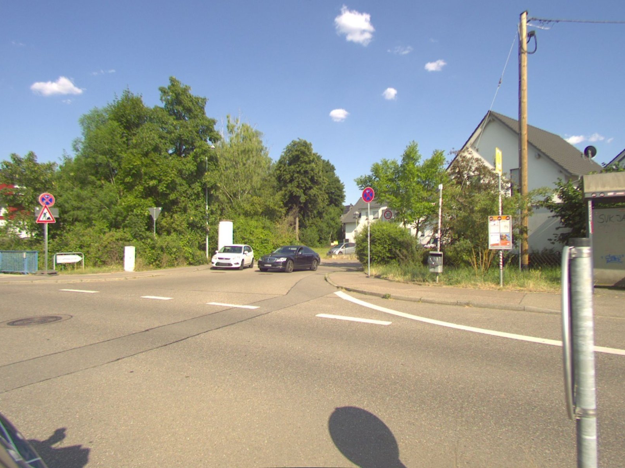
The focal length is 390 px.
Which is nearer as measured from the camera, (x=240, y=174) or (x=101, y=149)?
(x=101, y=149)

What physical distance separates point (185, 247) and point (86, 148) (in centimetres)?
779

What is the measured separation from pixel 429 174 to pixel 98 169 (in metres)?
20.5

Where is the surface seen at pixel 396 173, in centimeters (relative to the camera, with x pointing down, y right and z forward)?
(-350, 499, 2323)

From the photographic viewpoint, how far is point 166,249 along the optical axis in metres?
21.7

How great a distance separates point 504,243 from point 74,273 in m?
16.7

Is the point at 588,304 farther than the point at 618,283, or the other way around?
the point at 618,283

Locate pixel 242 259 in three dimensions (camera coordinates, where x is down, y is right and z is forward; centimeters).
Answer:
(146, -407, 2252)

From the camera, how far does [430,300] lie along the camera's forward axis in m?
8.46

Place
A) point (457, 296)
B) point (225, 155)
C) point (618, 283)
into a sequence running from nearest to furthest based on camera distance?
point (457, 296) → point (618, 283) → point (225, 155)

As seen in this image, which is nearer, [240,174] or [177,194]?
[177,194]

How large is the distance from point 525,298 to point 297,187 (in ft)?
201

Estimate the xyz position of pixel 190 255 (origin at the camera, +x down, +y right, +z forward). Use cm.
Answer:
(128, -758, 2425)

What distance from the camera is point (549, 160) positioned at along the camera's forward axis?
23746mm

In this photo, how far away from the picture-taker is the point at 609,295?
8326mm

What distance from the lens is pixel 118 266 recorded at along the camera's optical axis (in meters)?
18.9

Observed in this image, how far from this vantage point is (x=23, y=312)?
830 centimetres

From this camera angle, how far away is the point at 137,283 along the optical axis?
14.7 meters

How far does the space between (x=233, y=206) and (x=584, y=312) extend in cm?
4316

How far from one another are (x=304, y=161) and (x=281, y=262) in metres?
46.9

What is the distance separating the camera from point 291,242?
3660 cm

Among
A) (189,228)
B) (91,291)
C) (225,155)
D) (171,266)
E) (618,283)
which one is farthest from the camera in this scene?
(225,155)

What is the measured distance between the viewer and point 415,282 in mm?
11319
